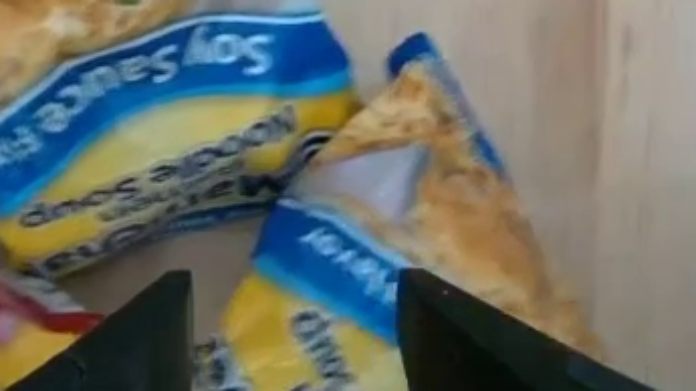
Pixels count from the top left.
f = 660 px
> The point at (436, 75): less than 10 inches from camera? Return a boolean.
True
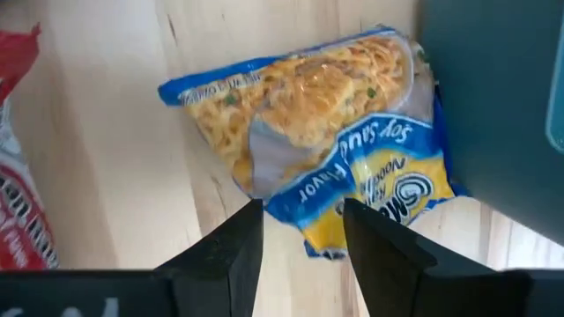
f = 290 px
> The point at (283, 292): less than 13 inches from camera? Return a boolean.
True
